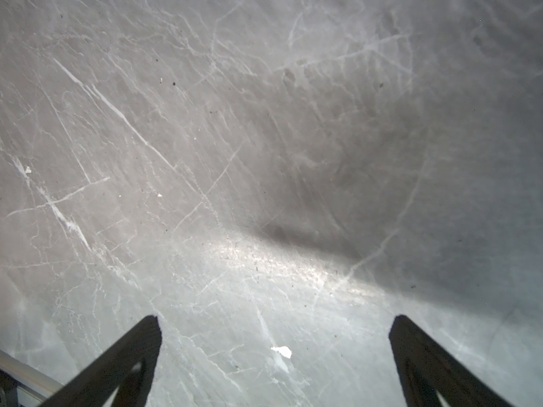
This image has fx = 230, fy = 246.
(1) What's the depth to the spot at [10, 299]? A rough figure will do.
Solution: around 24cm
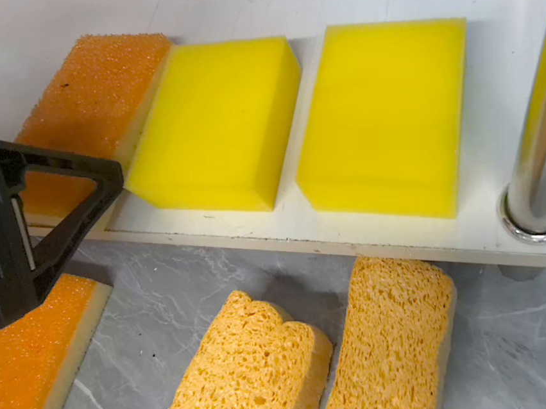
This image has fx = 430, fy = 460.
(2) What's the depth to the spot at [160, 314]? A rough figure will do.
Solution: around 31cm
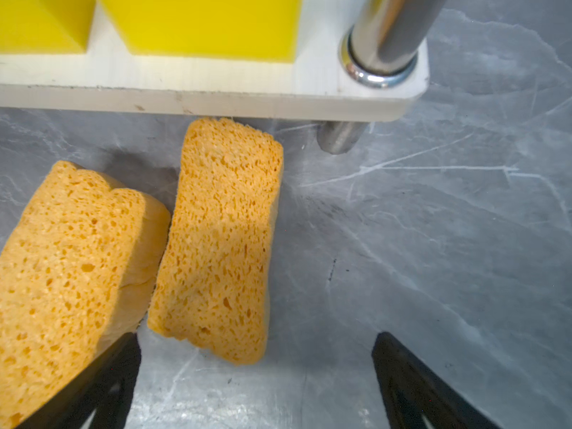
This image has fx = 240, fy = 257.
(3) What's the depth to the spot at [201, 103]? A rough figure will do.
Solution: around 10cm
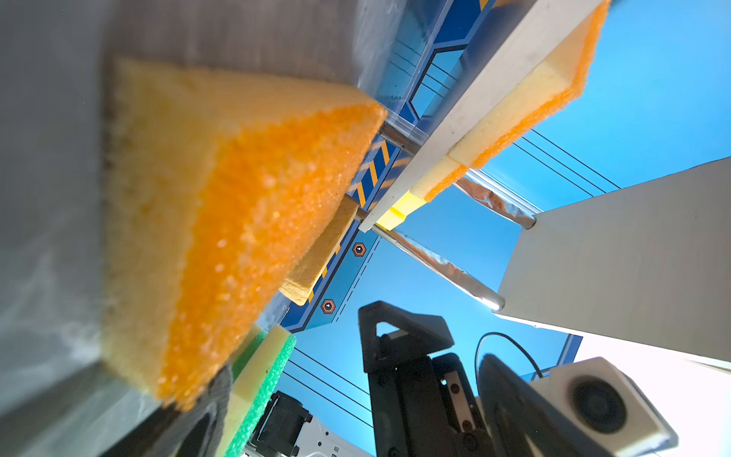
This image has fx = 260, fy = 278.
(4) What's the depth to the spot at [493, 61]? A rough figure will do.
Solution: around 11cm
